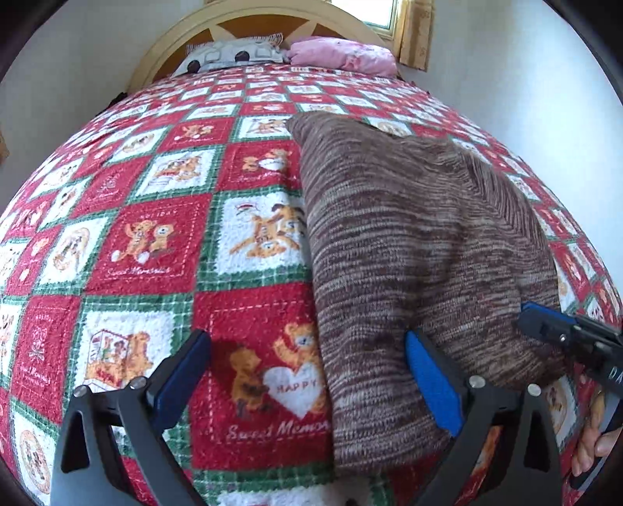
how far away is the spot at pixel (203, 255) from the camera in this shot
0.14 m.
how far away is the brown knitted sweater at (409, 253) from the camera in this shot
0.11 m.
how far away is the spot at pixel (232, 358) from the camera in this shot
0.11 m.
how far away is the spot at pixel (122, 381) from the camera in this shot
0.09 m.
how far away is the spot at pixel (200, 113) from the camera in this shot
0.32 m.
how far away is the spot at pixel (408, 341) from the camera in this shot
0.10 m.
